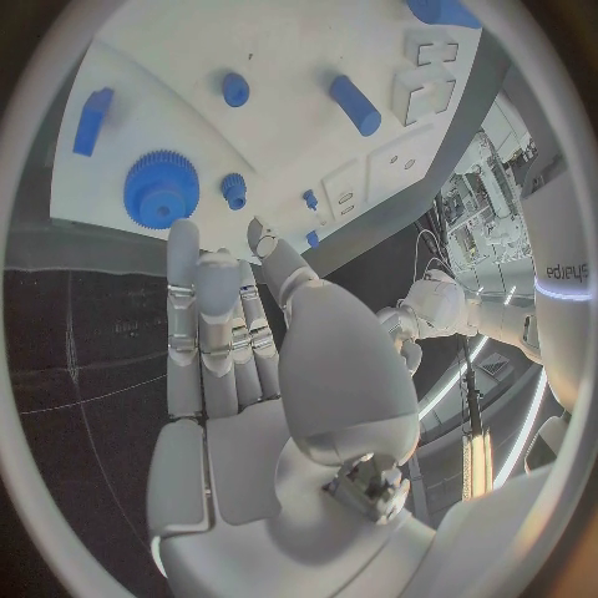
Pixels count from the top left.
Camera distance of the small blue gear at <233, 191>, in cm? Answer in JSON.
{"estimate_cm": 13.2}
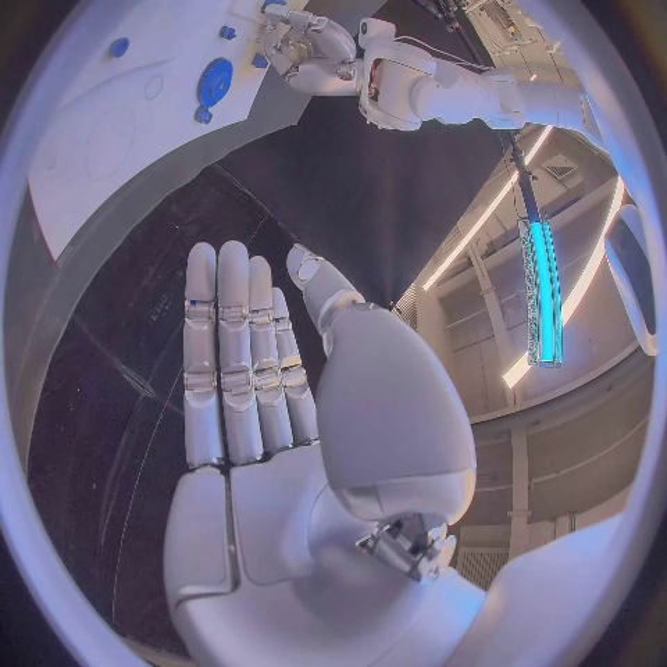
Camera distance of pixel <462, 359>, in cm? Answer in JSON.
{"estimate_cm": 219.4}
